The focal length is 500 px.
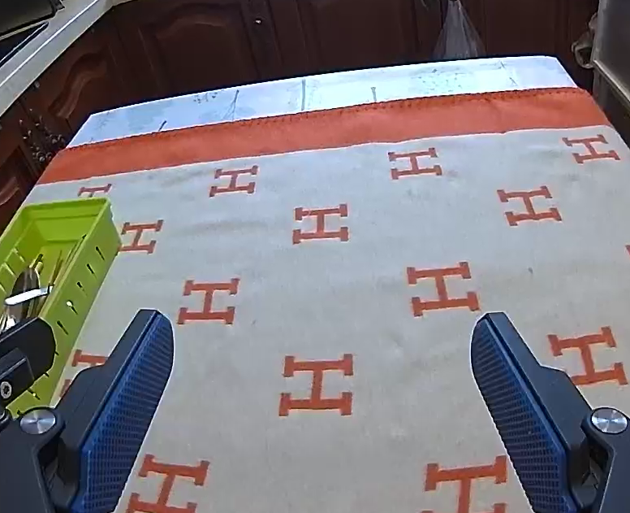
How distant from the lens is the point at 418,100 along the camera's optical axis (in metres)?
0.523

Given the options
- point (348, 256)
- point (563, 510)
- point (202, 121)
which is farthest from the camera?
point (202, 121)

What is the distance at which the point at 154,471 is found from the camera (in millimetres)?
288

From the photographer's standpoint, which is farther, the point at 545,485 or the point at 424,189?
the point at 424,189

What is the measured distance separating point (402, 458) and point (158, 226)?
1.011ft

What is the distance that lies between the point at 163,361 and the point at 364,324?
9.24 inches

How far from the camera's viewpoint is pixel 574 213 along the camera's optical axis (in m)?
0.368

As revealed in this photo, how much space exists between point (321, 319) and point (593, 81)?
97.7 cm

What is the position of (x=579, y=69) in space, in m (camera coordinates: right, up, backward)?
(0.634, 0.429, -1.008)

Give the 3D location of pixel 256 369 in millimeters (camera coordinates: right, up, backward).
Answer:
(-39, -77, -333)

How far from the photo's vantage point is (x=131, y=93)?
1.063 meters

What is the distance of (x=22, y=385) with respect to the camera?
0.415ft

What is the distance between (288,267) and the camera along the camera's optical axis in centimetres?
39.1

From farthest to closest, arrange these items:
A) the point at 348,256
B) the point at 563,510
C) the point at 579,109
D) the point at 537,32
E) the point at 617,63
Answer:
1. the point at 537,32
2. the point at 617,63
3. the point at 579,109
4. the point at 348,256
5. the point at 563,510

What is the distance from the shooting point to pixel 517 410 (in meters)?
0.092

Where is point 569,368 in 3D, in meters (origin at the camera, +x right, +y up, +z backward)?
(0.160, -0.075, -0.282)

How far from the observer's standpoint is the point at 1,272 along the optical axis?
41.0 cm

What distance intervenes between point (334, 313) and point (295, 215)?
0.115 metres

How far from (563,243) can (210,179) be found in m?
0.338

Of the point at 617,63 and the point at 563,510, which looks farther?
the point at 617,63

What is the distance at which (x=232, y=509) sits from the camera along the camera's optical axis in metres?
0.265

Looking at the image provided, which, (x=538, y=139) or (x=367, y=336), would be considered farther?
(x=538, y=139)

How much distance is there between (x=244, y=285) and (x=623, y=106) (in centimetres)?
87.3
